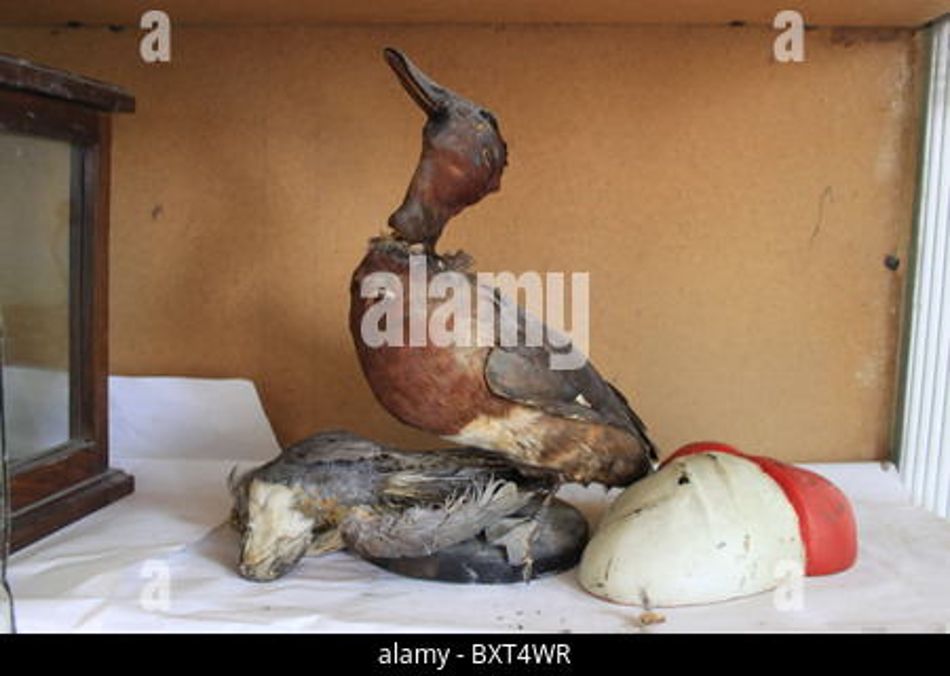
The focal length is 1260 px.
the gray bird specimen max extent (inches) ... 10
